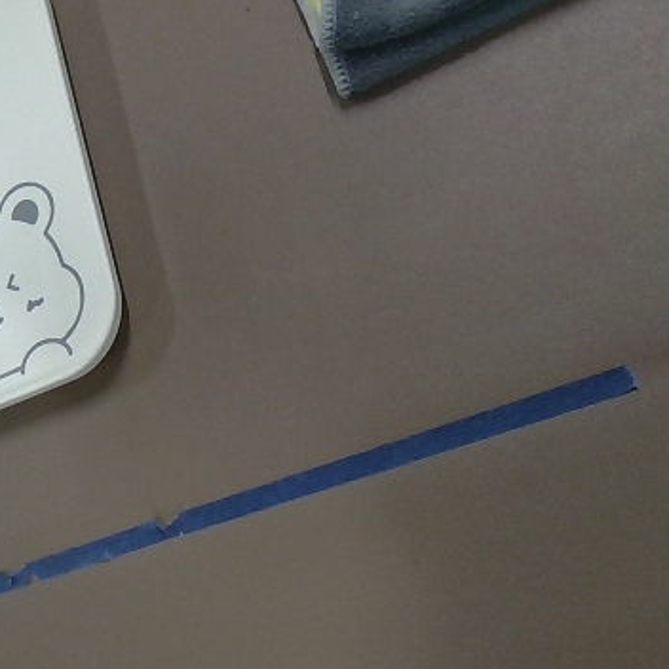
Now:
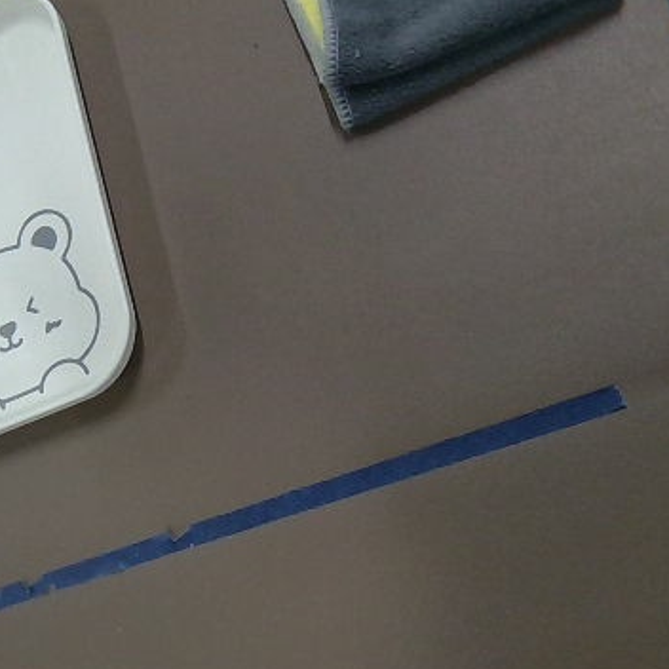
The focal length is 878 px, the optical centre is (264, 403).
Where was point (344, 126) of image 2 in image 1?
[342, 93]
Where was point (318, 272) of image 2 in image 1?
[313, 248]
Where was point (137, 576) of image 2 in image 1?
[124, 566]
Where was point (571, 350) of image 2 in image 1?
[580, 329]
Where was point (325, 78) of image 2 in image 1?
[322, 42]
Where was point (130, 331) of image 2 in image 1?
[115, 310]
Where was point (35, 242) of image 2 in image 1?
[15, 216]
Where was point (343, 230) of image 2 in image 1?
[339, 203]
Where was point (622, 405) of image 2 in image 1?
[633, 387]
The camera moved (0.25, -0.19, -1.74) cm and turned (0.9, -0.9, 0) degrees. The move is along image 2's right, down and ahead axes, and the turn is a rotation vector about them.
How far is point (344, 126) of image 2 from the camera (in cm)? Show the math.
Match in image 1: (342, 93)
Lens distortion: small
With the camera's turn undone = (342, 93) rotated by (-0.9, 0.9, 0) degrees = (355, 108)
Disparity in y = 108 − 126 = -18 px
Pixels from centre = 108 − 403 = -295 px
Depth = (focal length × move down − pixels from centre × move ahead) / disparity = (878 × (-0.19) − (-295) × (-1.74)) / (-18) = (-166.82 − 513.3) / (-18) = -680.12 / (-18) = 37.8 cm
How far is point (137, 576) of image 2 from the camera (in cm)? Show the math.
Match in image 1: (124, 566)
Lens distortion: small
With the camera's turn undone = (124, 566) rotated by (-0.9, 0.9, 0) degrees = (138, 580)
Disparity in y = 580 − 576 = 4 px, too small to triangulate
Estimated depth ≈ 39.3 cm
